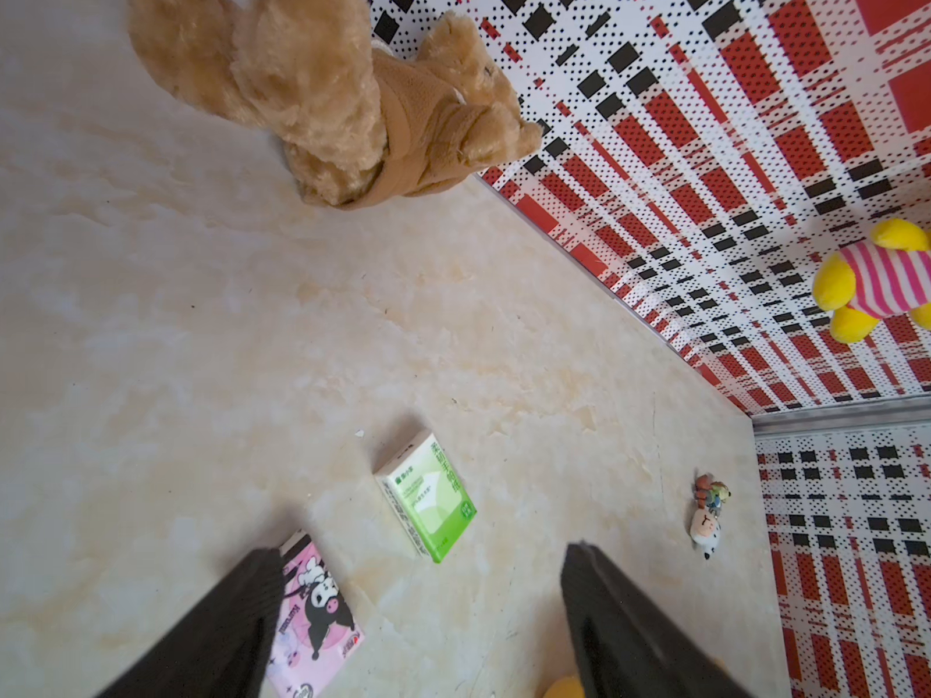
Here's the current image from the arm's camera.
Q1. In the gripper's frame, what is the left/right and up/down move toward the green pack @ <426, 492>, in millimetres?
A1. It's 5 millimetres right and 134 millimetres down.

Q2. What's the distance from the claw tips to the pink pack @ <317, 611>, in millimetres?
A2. The pink pack @ <317, 611> is 177 millimetres away.

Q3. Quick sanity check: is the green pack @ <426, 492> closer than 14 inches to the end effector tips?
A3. Yes

